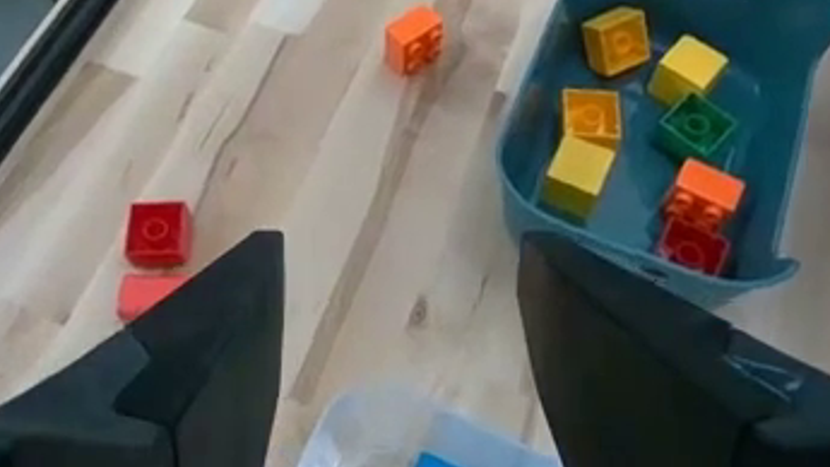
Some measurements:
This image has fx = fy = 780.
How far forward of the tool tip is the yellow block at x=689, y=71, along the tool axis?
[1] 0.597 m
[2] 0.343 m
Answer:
2
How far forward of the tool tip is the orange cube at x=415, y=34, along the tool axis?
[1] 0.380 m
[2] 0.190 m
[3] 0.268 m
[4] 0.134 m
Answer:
1
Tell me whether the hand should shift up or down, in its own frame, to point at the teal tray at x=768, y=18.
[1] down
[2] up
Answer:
1
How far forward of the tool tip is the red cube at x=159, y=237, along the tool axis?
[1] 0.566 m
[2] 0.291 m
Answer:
2
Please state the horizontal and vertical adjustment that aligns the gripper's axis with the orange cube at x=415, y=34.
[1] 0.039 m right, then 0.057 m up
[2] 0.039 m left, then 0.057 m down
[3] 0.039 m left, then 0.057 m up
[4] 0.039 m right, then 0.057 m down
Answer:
4
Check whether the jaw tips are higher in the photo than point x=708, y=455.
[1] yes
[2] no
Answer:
1
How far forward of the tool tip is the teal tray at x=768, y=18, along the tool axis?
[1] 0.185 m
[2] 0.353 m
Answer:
2
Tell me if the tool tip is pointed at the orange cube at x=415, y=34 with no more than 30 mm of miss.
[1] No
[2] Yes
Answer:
1
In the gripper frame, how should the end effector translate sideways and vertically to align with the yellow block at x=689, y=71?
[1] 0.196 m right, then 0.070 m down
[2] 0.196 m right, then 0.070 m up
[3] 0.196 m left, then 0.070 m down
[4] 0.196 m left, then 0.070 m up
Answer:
1
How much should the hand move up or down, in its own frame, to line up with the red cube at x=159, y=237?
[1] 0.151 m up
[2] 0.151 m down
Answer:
2
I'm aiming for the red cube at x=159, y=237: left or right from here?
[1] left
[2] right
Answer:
1
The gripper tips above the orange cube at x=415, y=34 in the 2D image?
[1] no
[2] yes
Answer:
1
